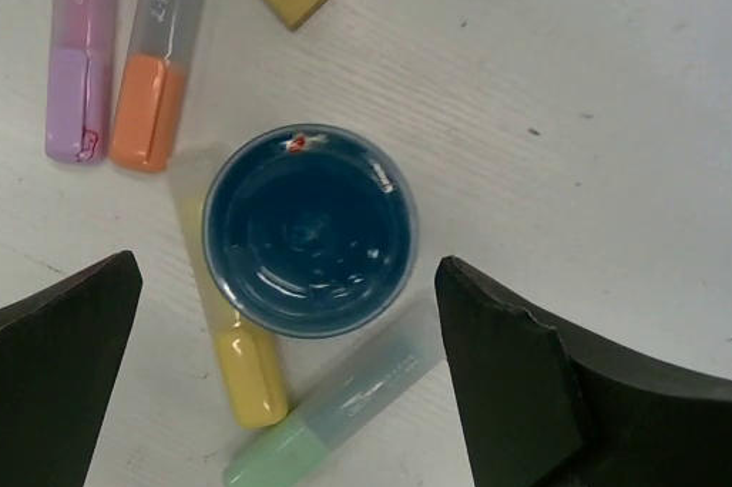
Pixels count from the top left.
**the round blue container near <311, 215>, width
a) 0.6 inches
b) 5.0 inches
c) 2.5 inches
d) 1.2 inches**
c

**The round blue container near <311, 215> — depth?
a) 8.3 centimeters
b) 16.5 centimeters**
b

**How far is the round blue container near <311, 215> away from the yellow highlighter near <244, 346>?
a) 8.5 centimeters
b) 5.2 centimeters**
a

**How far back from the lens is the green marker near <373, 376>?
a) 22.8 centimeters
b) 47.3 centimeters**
a

